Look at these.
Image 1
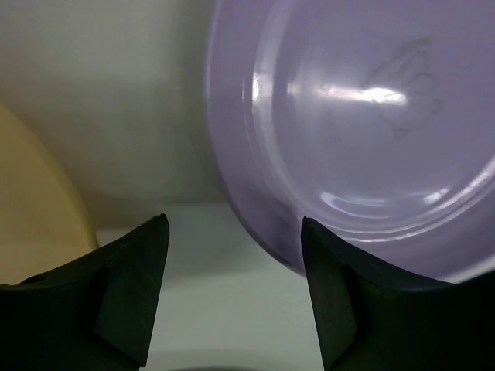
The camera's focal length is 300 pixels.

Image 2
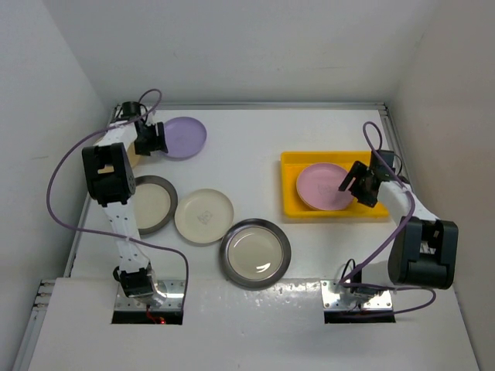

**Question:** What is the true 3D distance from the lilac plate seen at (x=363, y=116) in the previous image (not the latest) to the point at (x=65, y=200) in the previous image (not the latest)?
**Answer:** 5.3 inches

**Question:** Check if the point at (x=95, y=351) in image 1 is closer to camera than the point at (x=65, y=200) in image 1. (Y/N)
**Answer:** Y

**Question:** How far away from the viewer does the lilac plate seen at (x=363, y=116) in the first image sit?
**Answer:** 5.6 inches

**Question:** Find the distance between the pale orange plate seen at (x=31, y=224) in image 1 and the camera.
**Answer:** 5.1 inches

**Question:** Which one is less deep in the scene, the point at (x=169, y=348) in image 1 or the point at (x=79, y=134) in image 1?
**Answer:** The point at (x=79, y=134) in image 1

